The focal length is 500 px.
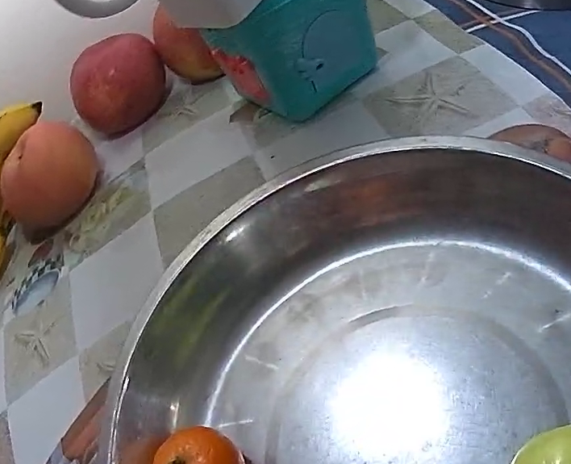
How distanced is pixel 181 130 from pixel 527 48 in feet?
0.735

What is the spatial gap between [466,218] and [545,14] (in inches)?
7.64

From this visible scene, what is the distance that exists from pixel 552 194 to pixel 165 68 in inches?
12.70

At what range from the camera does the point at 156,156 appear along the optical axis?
324 millimetres

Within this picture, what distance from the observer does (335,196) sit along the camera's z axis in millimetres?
209

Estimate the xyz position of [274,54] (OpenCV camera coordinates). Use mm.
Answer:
(-10, -92, 246)

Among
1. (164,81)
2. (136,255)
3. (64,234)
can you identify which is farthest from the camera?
(164,81)

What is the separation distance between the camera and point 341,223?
21.2 centimetres

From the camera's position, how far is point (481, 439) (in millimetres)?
151

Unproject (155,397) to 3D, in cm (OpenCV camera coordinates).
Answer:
(-5.6, 6.4, 19.2)

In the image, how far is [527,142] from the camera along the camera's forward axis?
21.8cm

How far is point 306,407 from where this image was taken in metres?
0.184

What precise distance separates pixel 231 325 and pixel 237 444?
5.1 cm

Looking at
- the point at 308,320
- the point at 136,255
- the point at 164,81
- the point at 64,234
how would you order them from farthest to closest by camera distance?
the point at 164,81 > the point at 64,234 > the point at 136,255 > the point at 308,320

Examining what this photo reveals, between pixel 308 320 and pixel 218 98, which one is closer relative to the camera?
pixel 308 320

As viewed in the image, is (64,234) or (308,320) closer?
(308,320)

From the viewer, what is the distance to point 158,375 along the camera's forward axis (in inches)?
7.70

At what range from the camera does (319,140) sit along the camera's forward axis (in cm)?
27.1

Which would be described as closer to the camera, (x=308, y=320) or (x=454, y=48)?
(x=308, y=320)

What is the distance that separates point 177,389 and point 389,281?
10.0 centimetres

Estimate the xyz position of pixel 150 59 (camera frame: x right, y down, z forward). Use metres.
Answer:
(-0.103, -0.130, 0.343)

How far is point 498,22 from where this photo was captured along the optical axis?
0.944ft

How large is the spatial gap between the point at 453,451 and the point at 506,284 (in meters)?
0.069
